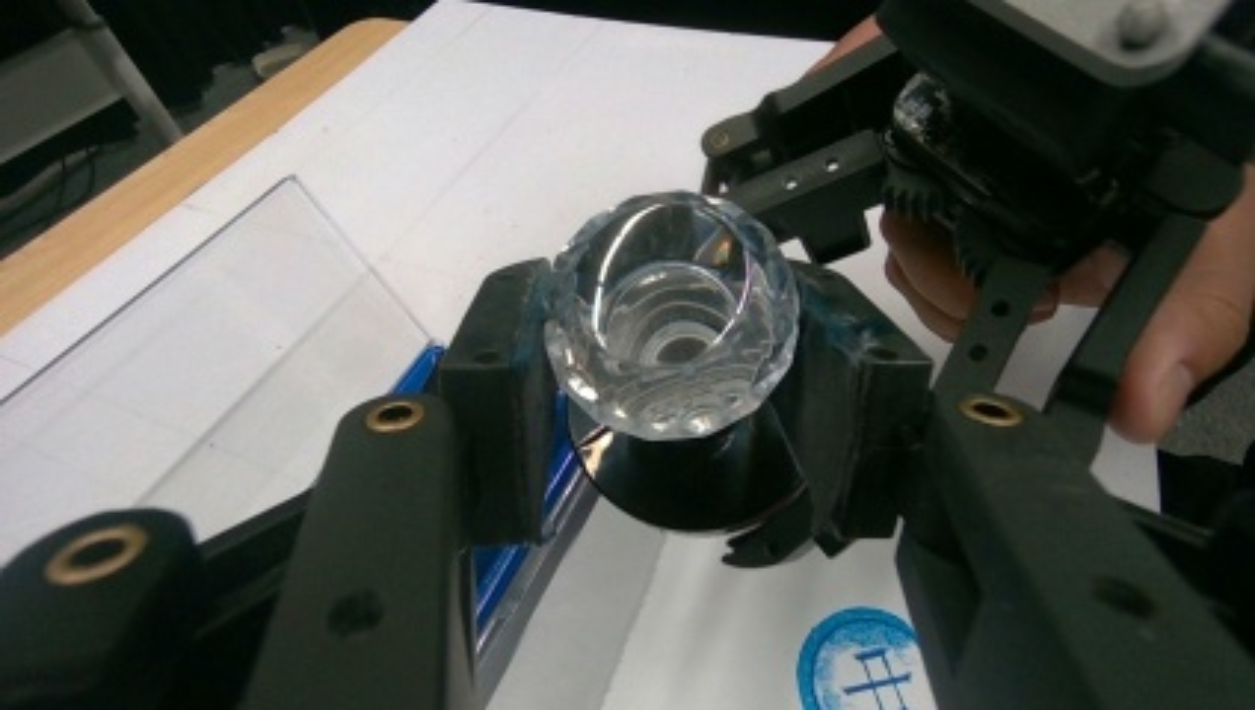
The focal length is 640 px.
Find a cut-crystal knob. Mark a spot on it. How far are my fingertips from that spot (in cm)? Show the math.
Where the fingertips would meet: at (657, 328), depth: about 10.8 cm
Cut-crystal knob: at (673, 306), depth: about 9.5 cm
Forward = object depth - fingertip depth = 9.5 - 10.8 = -1.3 cm
Right of the fingertips: about 0.2 cm
Down from the fingertips: about -0.3 cm
Straight-line distance = sqrt(forward^2 + right^2 + down^2) = sqrt((-1.3)^2 + 0.2^2 + (-0.3)^2) = 1.3 cm
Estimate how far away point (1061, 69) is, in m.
0.092
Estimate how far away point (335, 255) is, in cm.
23.9
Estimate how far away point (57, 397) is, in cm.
17.4
